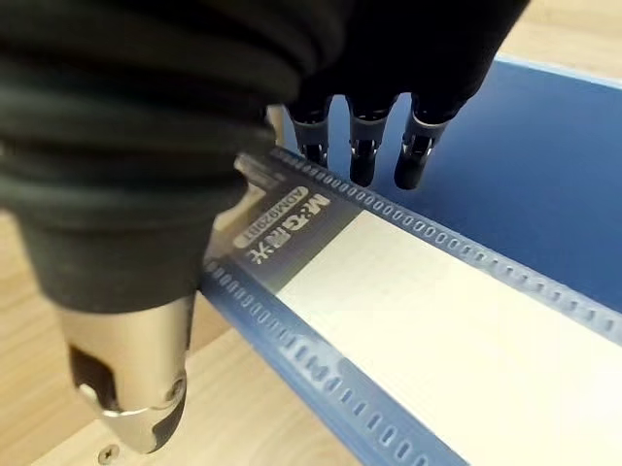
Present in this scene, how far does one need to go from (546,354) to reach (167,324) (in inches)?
3.67

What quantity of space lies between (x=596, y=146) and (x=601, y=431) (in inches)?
5.49

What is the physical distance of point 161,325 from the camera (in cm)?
7.9

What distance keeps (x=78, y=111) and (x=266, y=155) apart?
6.9 centimetres

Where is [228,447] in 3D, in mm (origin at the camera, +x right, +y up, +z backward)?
(-57, -166, -250)

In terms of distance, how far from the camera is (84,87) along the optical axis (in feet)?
0.151

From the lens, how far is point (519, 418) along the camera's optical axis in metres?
0.066

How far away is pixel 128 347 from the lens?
0.076m

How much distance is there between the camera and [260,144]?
6.3 cm

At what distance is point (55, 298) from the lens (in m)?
0.070

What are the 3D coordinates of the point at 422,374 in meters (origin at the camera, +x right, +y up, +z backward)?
(0.029, -0.030, -0.071)

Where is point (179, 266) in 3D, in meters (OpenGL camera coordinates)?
(-0.028, -0.005, -0.073)

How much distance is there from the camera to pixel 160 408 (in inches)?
3.50

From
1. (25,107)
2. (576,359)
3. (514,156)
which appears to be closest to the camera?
(25,107)

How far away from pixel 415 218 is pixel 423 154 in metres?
0.061

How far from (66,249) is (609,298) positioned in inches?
9.99

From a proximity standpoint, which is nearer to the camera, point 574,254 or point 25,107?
point 25,107

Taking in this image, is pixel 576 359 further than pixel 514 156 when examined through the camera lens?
No

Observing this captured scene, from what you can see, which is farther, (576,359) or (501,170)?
(501,170)

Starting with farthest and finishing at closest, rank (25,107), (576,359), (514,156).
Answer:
1. (514,156)
2. (576,359)
3. (25,107)

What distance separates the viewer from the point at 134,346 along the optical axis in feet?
0.251

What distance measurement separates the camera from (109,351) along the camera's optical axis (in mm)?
75

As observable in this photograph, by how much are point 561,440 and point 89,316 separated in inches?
4.22
